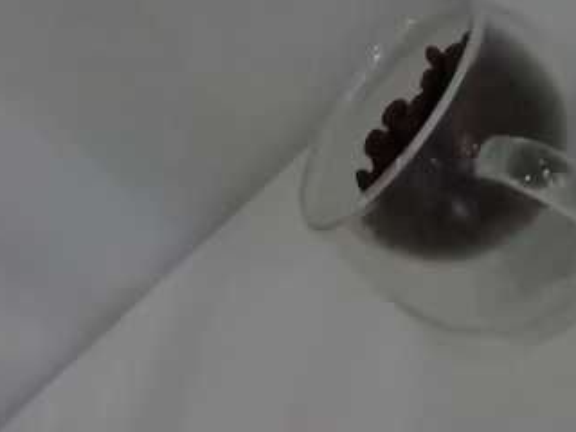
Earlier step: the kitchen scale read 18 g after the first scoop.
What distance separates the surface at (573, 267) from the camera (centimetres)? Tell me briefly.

Estimated at 31.8 cm.

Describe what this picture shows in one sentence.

A clear glass cup with a handle holds small dark pieces that look like beans, against a plain whitish background.

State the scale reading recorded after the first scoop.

18 g

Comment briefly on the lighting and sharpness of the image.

Dim and somewhat blurry

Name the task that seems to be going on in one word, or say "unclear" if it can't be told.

Unclear

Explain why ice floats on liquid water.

Ice is less dense than liquid water because water expands as it freezes.

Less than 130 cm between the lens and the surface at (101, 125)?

yep

